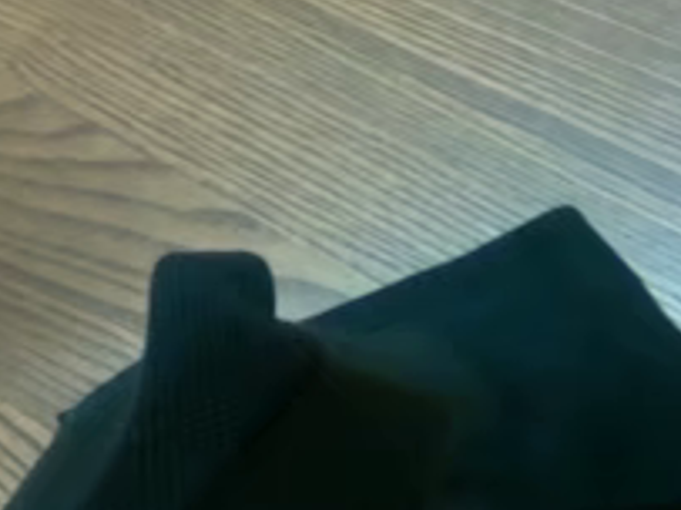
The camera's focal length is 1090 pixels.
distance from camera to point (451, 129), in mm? Around 450 mm.
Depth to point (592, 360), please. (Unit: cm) Somewhere near 41.2 cm.
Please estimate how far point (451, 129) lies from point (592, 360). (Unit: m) It comes to 0.105 m.
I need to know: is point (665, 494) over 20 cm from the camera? yes
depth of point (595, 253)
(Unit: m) Estimated at 0.431 m.
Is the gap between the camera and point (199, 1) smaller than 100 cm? yes
